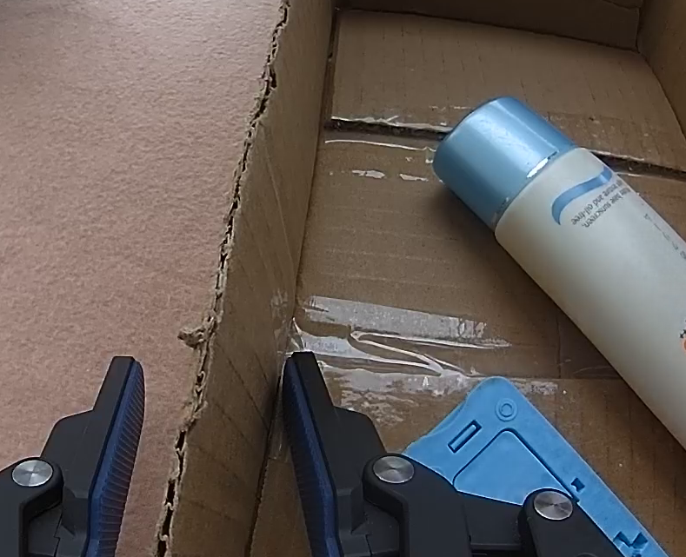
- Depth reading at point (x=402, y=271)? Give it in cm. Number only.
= 14.8
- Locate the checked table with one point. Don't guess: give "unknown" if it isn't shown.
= unknown
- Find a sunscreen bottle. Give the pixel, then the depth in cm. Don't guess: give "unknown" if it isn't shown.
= (x=654, y=299), 11.0 centimetres
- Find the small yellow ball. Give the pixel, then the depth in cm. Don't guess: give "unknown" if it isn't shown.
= unknown
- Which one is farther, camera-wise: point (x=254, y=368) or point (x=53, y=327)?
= point (x=53, y=327)
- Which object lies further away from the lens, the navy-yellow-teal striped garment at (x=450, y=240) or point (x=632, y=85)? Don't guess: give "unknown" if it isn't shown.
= unknown
